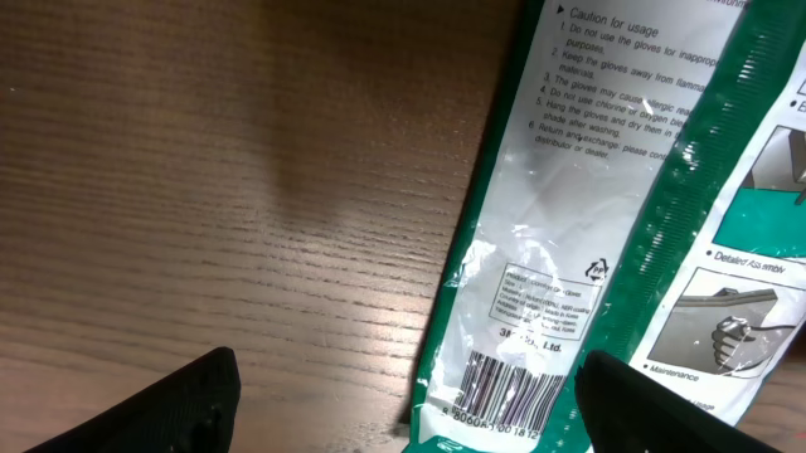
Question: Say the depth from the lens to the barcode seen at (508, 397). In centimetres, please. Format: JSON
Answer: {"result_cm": 15.2}

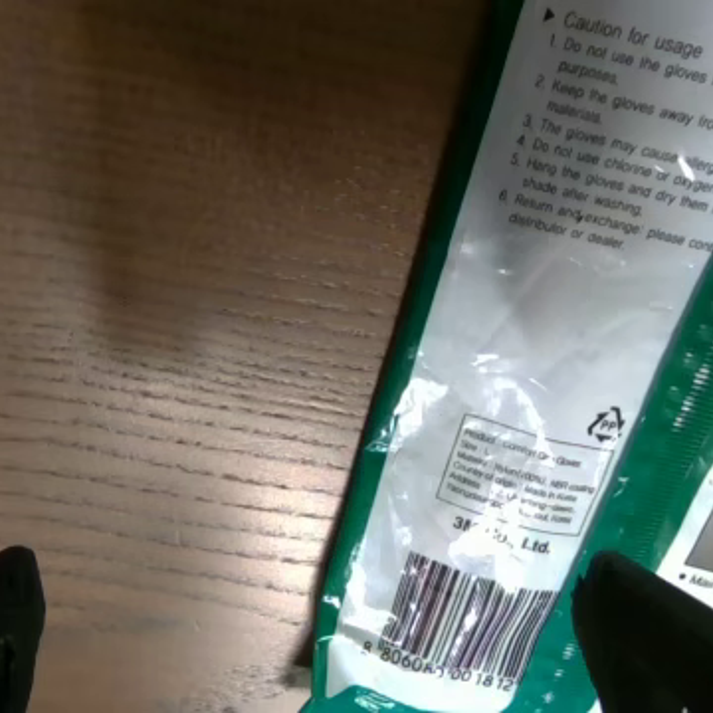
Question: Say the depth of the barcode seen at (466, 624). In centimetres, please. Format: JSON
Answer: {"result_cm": 15.2}

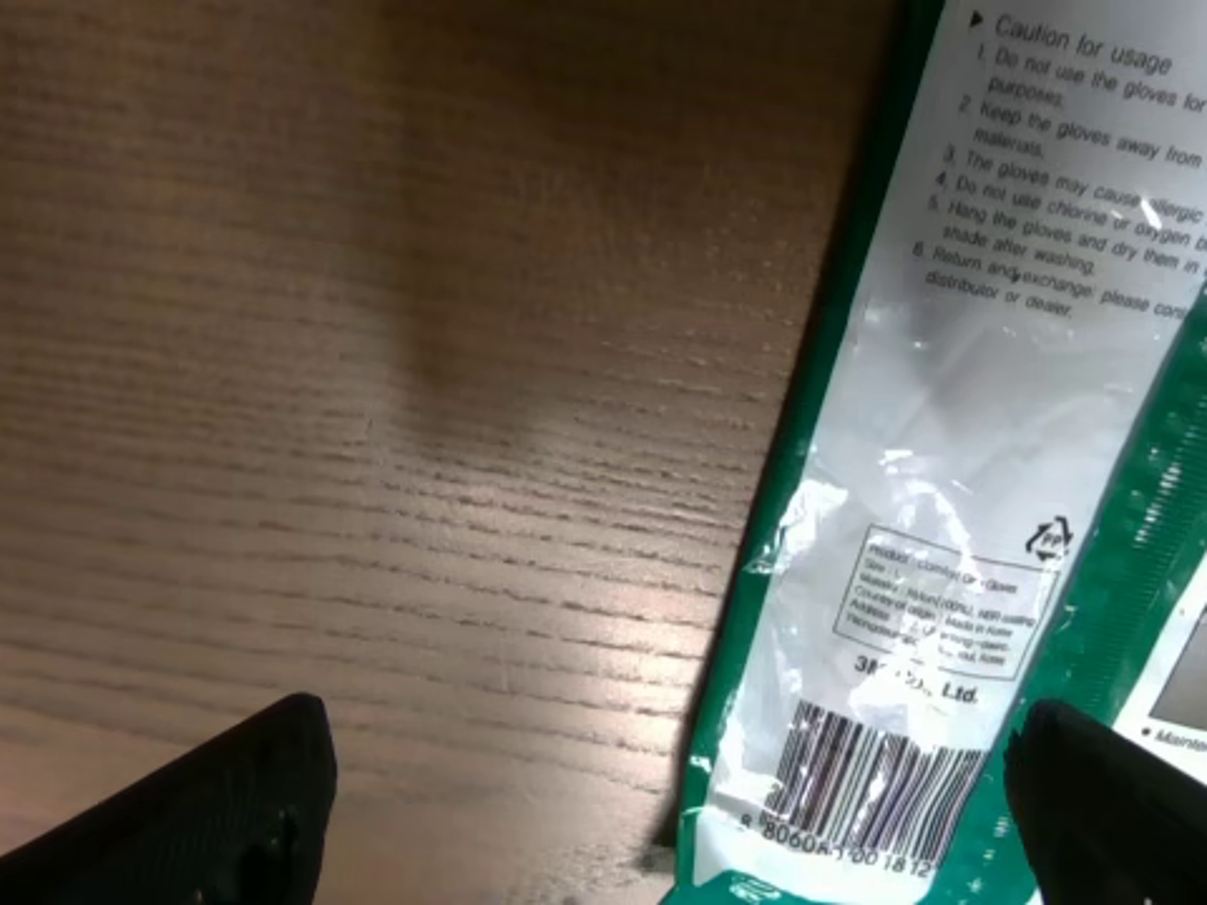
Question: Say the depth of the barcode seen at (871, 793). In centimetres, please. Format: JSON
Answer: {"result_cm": 15.2}

